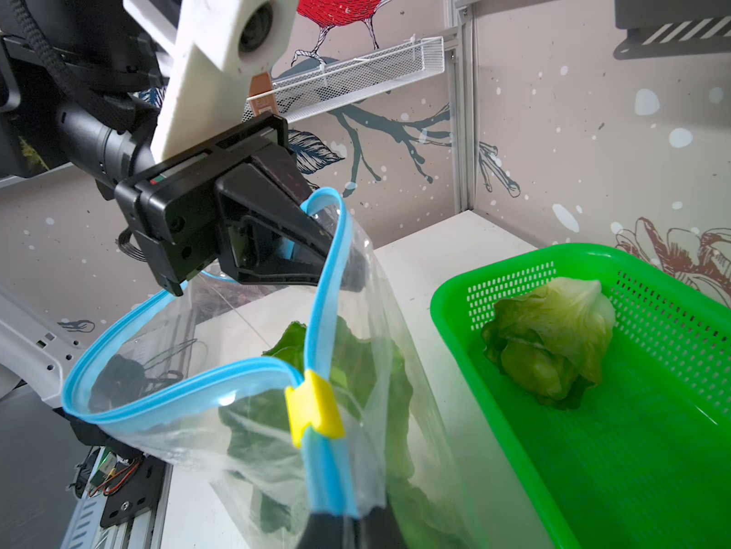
Is the yellow slider less than 5 cm from the gripper's fingertips? True or false?
True
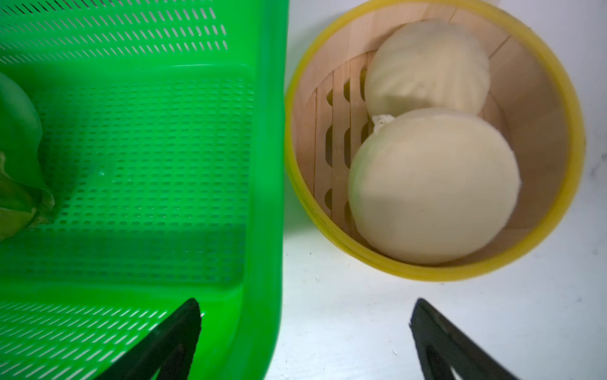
Is the green basket at column 265, row 164 less than 2.9 cm from the gripper's fingertips? True or false?
False
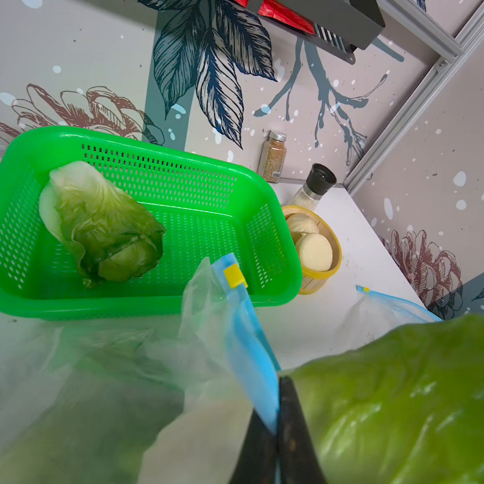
Is the green perforated plastic basket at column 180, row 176 less than 99 cm from the gripper's fingertips? True or false?
True
